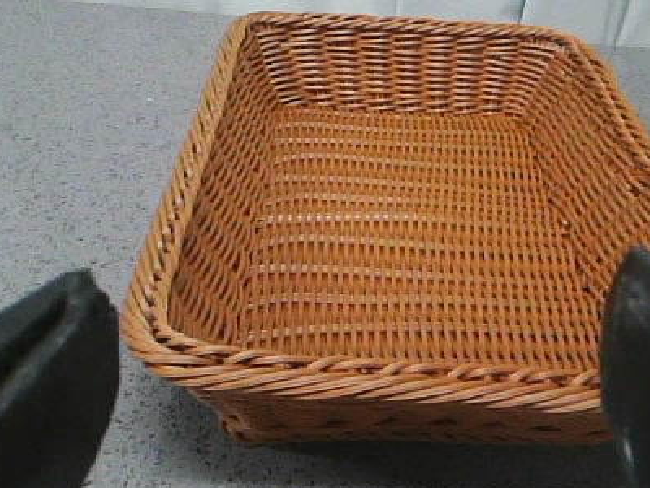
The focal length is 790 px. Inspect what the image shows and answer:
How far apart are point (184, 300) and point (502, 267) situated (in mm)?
173

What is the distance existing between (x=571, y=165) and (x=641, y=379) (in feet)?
1.24

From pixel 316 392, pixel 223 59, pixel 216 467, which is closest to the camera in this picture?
pixel 316 392

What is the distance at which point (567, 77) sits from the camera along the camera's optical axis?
1.662 ft

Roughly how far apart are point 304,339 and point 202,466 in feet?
0.23

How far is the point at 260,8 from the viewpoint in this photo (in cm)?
70.2

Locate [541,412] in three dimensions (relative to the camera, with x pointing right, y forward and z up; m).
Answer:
(0.071, 0.264, -0.054)

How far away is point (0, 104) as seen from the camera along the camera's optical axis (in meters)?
0.54

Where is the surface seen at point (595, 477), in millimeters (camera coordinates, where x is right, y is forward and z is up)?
(106, 318, -91)

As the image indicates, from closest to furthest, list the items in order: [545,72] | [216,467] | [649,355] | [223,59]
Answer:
[649,355]
[216,467]
[223,59]
[545,72]

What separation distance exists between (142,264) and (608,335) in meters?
0.22

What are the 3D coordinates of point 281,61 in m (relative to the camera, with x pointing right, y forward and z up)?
(-0.029, 0.530, 0.123)

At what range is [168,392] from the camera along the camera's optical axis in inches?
13.49

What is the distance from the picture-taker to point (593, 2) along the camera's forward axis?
68.1 centimetres

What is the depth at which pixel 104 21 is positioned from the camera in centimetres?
66.9

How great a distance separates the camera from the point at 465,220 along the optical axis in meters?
0.44

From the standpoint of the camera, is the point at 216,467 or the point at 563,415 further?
the point at 216,467

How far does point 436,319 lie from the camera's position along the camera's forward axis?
0.37 meters

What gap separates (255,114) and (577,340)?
23.4cm

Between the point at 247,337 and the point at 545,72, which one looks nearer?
the point at 247,337

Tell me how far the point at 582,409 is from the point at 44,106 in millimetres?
415

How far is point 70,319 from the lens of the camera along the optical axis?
93 mm

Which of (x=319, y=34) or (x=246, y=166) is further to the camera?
(x=319, y=34)
